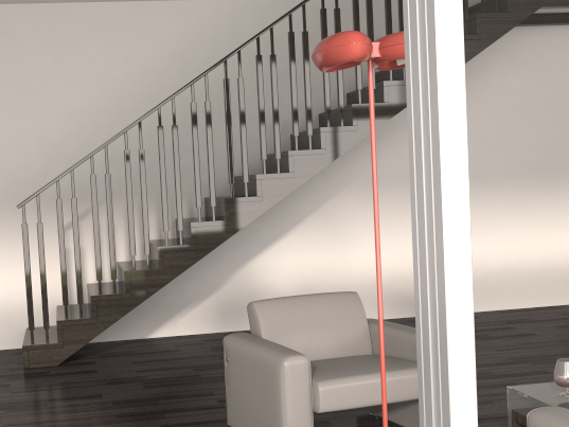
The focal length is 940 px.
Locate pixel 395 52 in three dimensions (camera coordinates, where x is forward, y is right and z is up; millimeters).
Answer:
(2893, 334, 487)

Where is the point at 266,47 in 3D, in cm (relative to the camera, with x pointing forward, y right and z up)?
(857, -17, 150)

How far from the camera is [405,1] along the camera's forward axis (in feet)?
6.22

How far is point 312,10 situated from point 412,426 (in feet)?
15.8

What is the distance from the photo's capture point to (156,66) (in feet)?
27.4

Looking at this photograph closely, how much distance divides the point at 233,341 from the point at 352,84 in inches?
171

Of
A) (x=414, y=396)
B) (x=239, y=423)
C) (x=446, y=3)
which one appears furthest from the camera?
(x=239, y=423)

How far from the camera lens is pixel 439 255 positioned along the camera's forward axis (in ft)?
5.93

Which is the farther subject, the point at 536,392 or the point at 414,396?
the point at 414,396

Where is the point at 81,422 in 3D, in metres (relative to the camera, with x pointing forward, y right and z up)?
(5.42, -1.19, -1.23)

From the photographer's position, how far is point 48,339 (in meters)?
7.21

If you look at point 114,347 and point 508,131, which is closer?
point 114,347

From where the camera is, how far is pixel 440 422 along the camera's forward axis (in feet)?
6.05

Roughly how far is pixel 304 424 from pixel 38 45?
498cm

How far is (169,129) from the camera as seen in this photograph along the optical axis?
838 centimetres

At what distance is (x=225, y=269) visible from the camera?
8.53 meters

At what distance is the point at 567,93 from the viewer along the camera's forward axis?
9274 mm

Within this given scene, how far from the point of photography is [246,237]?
8568mm

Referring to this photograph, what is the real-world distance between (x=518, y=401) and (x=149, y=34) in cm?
515

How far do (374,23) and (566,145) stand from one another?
223 cm

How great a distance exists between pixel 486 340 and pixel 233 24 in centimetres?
353

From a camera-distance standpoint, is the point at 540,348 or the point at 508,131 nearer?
the point at 540,348

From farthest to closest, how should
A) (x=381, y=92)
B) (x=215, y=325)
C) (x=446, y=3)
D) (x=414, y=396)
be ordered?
1. (x=215, y=325)
2. (x=381, y=92)
3. (x=414, y=396)
4. (x=446, y=3)
